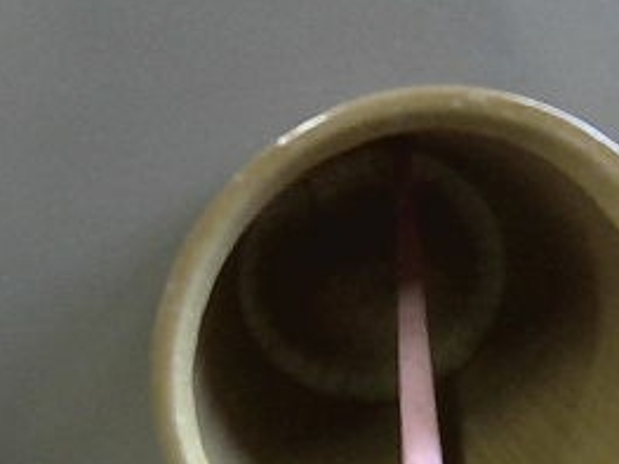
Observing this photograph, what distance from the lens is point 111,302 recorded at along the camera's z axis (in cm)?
28.6

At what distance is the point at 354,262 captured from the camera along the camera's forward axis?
0.27 m

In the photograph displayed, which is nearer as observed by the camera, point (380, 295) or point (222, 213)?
point (222, 213)

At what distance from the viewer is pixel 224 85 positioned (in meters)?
0.28

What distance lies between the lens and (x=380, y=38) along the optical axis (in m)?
0.28

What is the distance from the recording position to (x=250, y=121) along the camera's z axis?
0.928 ft

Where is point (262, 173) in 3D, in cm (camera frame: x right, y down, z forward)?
(-0.6, -0.8, 15.1)

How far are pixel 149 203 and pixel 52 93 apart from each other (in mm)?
37

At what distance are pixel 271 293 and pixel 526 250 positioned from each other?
0.214ft

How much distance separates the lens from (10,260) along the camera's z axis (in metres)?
0.28

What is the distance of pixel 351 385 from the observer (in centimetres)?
27.1

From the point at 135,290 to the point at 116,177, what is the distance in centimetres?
3.0

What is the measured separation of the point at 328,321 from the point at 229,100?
2.47 inches

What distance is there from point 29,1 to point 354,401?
130mm

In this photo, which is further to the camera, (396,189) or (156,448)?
(156,448)

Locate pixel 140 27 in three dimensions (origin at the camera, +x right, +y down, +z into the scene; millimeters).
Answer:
(-43, -52, 281)

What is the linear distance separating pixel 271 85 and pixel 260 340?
6.6 centimetres

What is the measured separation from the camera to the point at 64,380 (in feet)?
0.94

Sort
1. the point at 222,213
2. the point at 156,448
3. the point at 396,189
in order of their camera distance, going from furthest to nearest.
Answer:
the point at 156,448, the point at 396,189, the point at 222,213

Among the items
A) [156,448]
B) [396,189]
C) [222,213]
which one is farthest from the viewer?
[156,448]

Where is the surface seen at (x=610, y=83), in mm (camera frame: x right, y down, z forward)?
(79, -39, 284)

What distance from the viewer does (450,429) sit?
23.0 cm

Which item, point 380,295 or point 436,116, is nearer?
point 436,116
